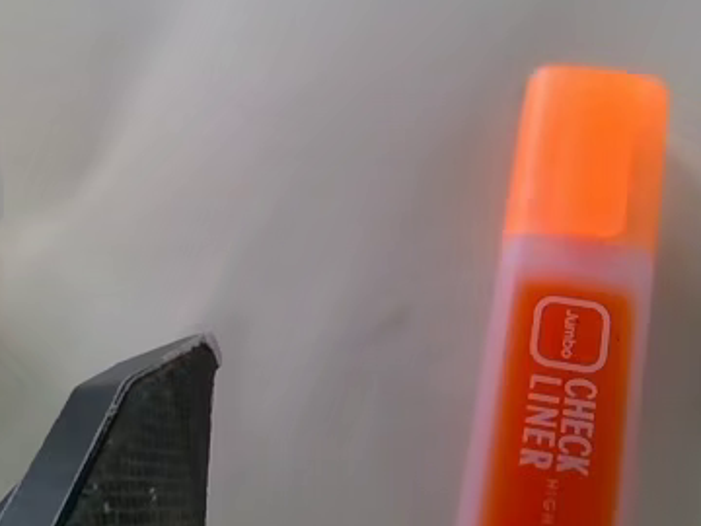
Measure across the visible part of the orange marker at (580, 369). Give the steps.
True size ≈ 2.2 cm
Edges: (485, 354), (639, 379)
Size in the image = √((639 − 485)² + (379 − 354)²) = 156 px
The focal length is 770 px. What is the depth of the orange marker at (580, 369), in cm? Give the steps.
Distance from the camera = focal length × true size ÷ size in the image = 770 × 2.2 ÷ 156 = 10.9 cm
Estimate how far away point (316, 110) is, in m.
0.151
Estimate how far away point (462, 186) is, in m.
0.142
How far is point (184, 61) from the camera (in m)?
0.154
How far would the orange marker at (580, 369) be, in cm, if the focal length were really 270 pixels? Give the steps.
Distance from the camera = focal length × true size ÷ size in the image = 270 × 2.2 ÷ 156 = 3.8 cm
